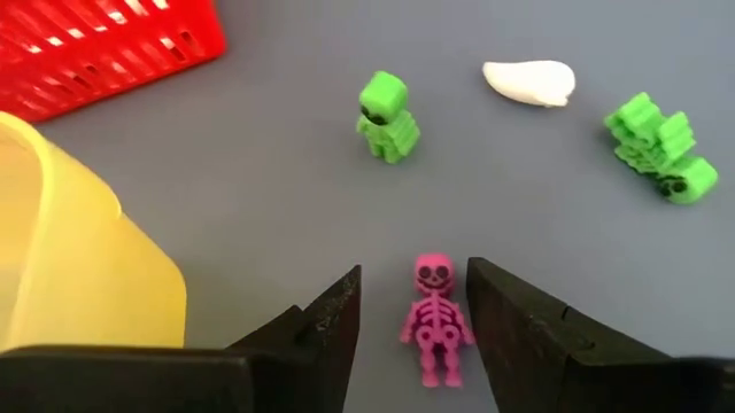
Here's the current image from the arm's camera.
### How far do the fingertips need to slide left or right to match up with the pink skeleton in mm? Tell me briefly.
That's 7 mm to the right.

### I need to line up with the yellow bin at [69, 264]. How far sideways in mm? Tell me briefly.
Something like 64 mm to the left.

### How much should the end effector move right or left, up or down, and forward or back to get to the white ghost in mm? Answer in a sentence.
You'd move 42 mm to the right, 53 mm up and 34 mm forward.

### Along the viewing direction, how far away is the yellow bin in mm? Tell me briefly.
The camera is 66 mm from the yellow bin.

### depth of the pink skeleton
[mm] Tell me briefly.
Somewhere near 98 mm.

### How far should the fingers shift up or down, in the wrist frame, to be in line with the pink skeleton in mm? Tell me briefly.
Approximately 5 mm down.

